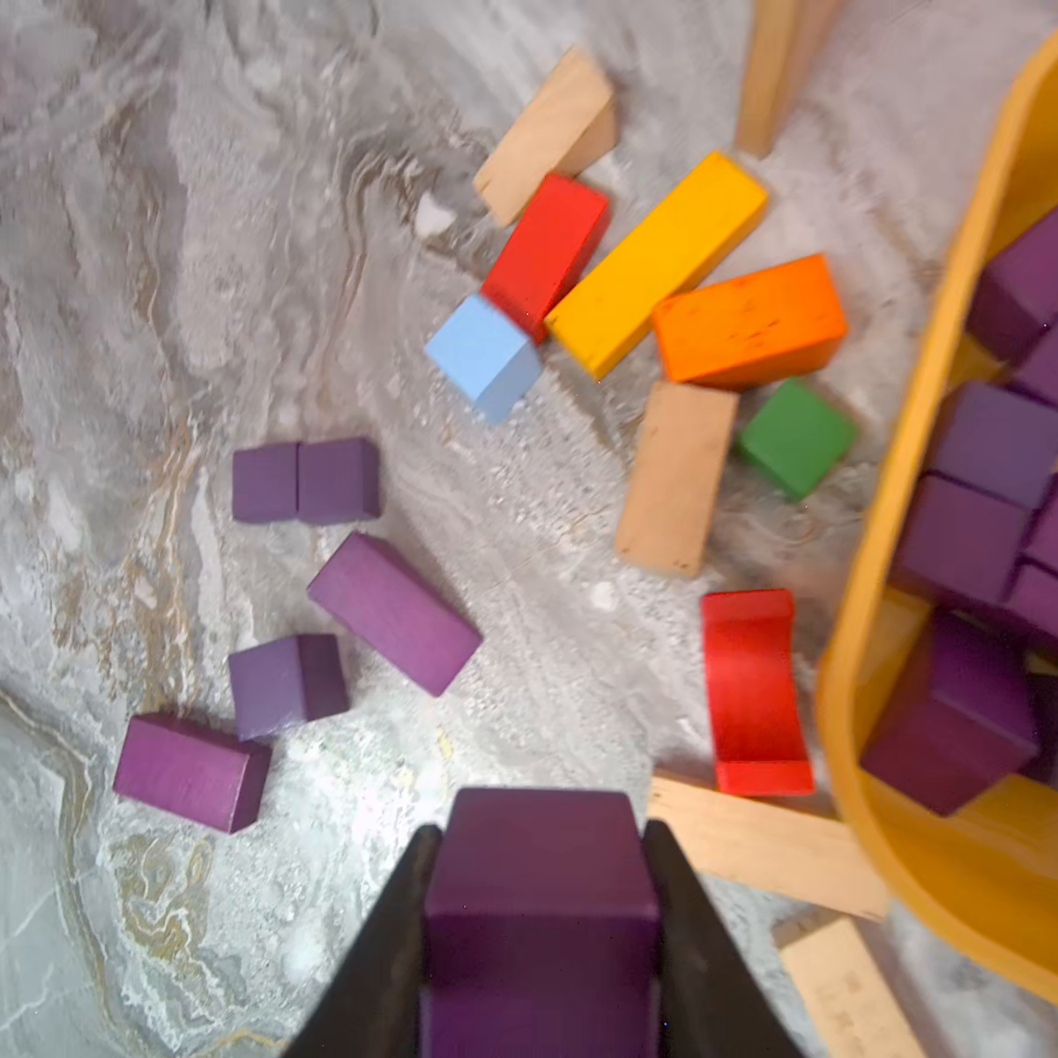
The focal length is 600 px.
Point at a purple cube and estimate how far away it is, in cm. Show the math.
Position in the image: (540, 897)
Endpoints: (426, 922), (658, 926)
Size in the image = √((658 - 426)² + (926 - 922)²) = 232 px
Physical size ≈ 2.8 cm
Depth = focal length · physical size / size in the image = 600 · 2.8 / 232 = 7.2 cm
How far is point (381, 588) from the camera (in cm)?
22.7
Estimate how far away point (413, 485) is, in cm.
25.2
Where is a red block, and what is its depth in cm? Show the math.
Position in the image: (552, 244)
Endpoints: (512, 236), (580, 275)
Size in the image = √((580 - 512)² + (275 - 236)²) = 78 px
Physical size ≈ 3.2 cm
Depth = focal length · physical size / size in the image = 600 · 3.2 / 78 = 24.6 cm
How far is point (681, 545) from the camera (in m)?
0.196
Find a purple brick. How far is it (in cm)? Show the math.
Position in the image: (193, 773)
Endpoints: (122, 748), (262, 794)
Size in the image = √((262 - 122)² + (794 - 748)²) = 147 px
Physical size ≈ 6.2 cm
Depth = focal length · physical size / size in the image = 600 · 6.2 / 147 = 25.3 cm
